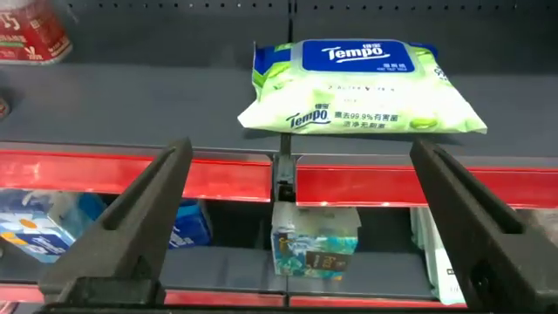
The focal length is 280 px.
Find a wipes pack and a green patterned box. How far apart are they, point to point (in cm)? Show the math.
Wipes pack: at (362, 83), depth ≈ 23.4 cm
Green patterned box: at (316, 246), depth ≈ 45.6 cm
Offset in the image plane ≈ 20.6 cm
Depth offset = 45.6 - 23.4 = 22.2 cm
Distance = sqrt(offset in the image plane^2 + depth offset^2) = sqrt(20.6^2 + 22.2^2) = 30.3 cm
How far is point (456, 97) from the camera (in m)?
0.233
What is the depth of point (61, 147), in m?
0.263
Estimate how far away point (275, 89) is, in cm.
24.4
